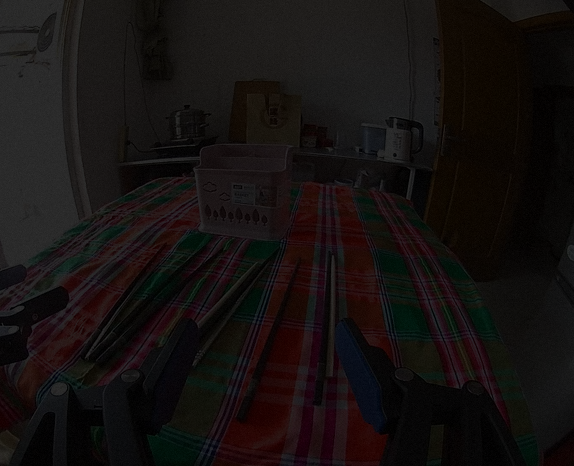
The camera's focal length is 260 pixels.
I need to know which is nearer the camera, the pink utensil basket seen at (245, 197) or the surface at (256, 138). the pink utensil basket seen at (245, 197)
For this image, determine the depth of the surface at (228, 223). about 417 millimeters
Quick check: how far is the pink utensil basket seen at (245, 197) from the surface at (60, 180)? about 1487 millimeters
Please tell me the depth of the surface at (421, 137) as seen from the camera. about 1162 millimeters
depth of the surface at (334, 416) about 154 millimeters
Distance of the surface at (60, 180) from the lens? about 1103 millimeters
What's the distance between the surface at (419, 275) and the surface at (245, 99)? about 1638 millimeters
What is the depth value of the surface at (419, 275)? about 330 millimeters
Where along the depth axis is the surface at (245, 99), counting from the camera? about 1583 millimeters
